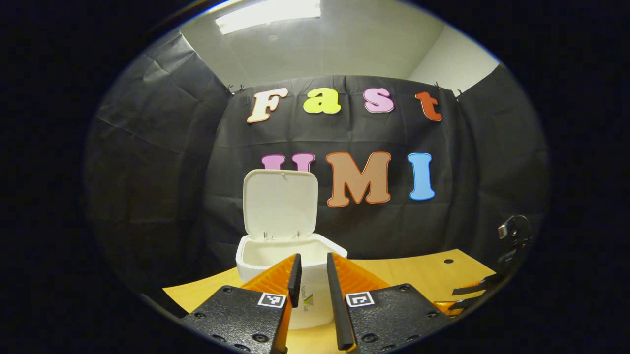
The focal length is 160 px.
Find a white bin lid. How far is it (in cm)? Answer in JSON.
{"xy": [278, 190], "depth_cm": 37.7}
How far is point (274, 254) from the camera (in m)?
0.382
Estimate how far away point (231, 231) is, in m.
0.828
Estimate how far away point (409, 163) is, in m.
0.703
